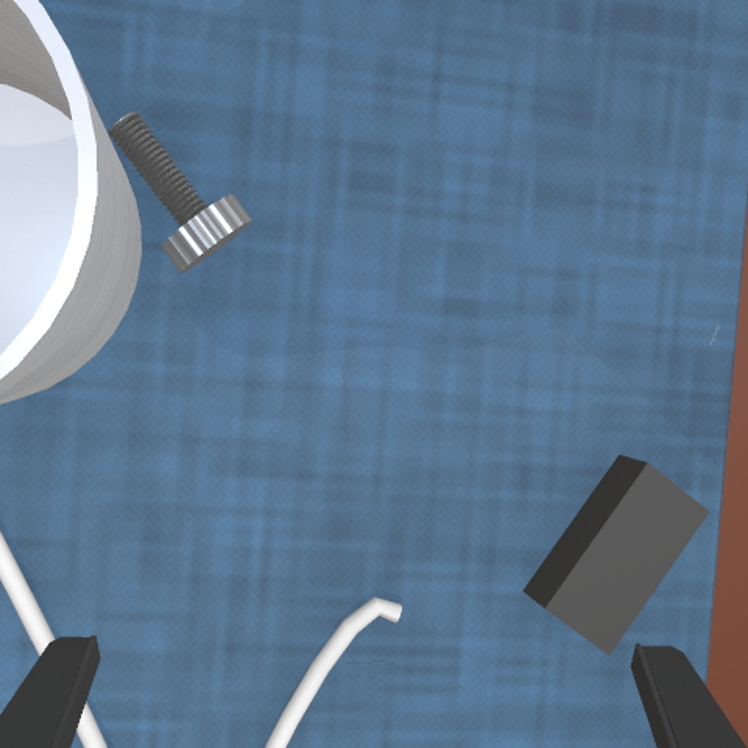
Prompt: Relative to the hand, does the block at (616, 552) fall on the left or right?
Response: right

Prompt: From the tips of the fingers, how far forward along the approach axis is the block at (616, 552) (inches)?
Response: 4.0 in

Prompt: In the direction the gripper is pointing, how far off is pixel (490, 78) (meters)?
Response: 0.176 m

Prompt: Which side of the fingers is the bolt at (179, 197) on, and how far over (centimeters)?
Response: left 4.9 cm

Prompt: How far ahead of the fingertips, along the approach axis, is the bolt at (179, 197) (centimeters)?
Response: 12.9 cm

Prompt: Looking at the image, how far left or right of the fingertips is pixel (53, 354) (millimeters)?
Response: left 61 mm

